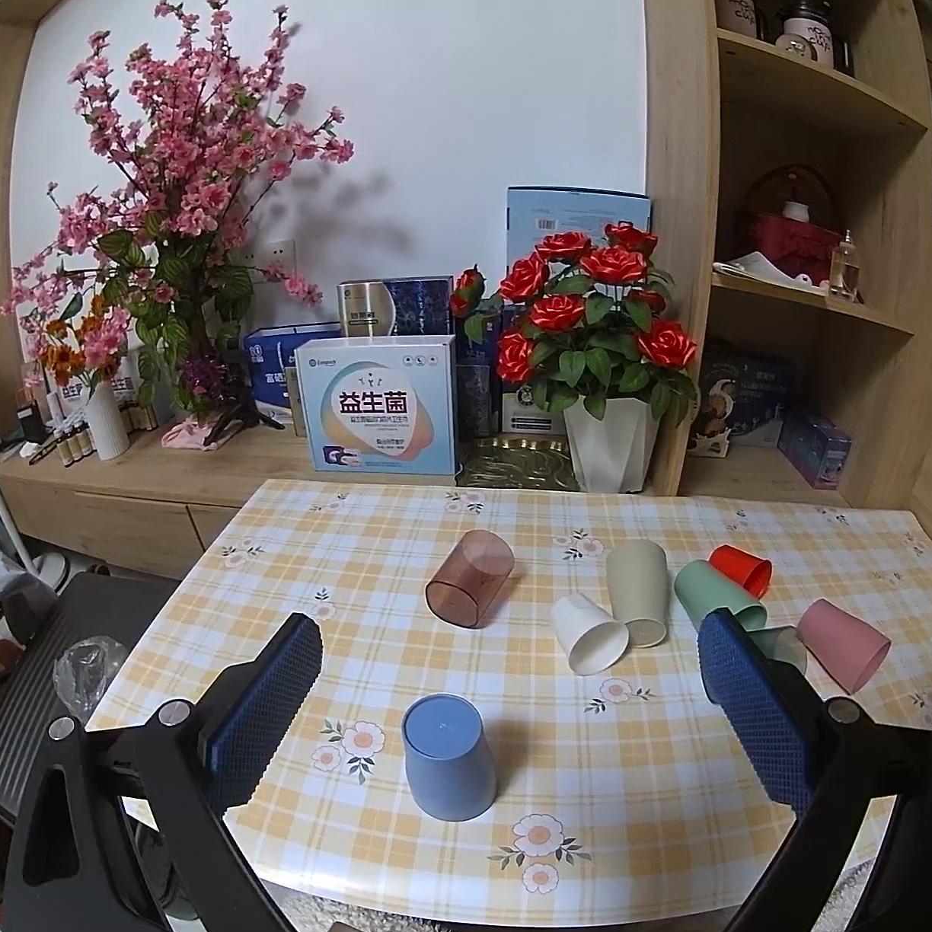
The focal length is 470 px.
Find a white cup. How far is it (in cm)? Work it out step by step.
Pixel: (592, 641)
Endpoints: (560, 644), (614, 619)
Apparent span = √((614 - 560)² + (644 - 619)²) = 60 px
Real span ≈ 5.6 cm
Distance = focal length · real span / apparent span = 470 · 5.6 / 60 = 43.9 cm
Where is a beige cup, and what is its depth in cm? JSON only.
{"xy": [639, 583], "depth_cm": 47.2}
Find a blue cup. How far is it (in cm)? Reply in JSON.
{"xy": [448, 758], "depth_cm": 25.6}
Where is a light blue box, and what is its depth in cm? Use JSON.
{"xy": [377, 397], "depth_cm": 77.0}
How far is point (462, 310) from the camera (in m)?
0.687
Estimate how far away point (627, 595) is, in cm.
46.6
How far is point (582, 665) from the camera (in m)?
0.439
